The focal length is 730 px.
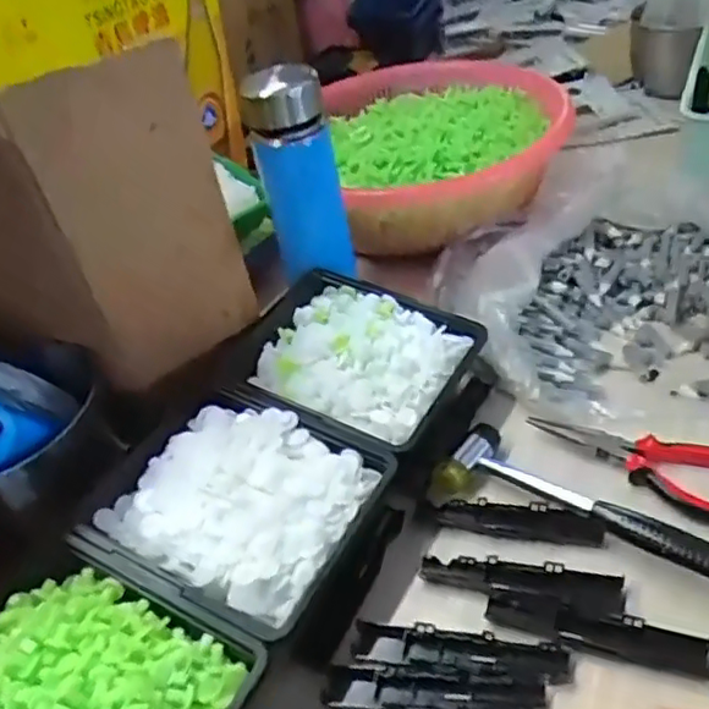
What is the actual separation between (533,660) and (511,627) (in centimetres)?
2.1

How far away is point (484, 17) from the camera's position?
1.238 meters

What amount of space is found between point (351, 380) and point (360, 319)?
0.175 ft

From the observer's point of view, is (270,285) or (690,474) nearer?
(690,474)

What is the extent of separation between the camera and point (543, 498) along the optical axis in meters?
0.479

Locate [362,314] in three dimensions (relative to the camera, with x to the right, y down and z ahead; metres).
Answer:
(0.006, -0.031, 0.570)

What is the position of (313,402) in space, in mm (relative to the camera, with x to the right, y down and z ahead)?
(-29, 34, 518)

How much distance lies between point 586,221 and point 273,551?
1.507 feet

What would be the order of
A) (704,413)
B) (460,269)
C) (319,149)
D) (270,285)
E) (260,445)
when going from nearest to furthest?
(260,445) → (704,413) → (319,149) → (460,269) → (270,285)

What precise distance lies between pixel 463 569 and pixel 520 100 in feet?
1.784

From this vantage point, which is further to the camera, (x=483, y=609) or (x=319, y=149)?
(x=319, y=149)

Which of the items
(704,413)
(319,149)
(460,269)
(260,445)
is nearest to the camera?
(260,445)

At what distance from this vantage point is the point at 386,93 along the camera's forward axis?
3.085ft

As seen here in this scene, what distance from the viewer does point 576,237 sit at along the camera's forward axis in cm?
70.7

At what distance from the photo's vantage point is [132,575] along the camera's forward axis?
421 mm

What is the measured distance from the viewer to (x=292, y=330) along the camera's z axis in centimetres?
58.7

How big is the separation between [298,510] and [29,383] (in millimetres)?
241

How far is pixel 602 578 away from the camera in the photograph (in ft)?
1.437

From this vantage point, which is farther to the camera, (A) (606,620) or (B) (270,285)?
(B) (270,285)

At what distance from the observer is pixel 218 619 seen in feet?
1.314

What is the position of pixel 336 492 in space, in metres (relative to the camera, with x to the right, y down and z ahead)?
(-0.011, 0.086, 0.458)

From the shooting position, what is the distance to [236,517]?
0.435 m

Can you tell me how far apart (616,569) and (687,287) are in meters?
0.291
